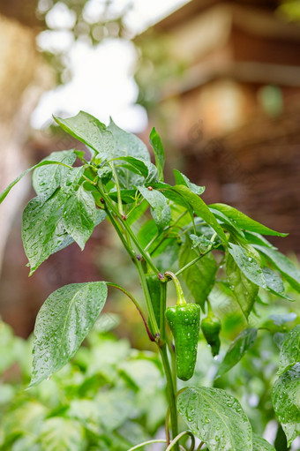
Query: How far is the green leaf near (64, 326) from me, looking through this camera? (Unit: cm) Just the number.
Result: 54.8
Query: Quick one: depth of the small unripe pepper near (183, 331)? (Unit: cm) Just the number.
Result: 57.2
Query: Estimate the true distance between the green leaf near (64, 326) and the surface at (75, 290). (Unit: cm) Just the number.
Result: 3.5
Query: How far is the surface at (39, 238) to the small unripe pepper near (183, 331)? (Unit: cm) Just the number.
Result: 13.5
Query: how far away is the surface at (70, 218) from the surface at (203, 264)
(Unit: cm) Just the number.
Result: 15.8
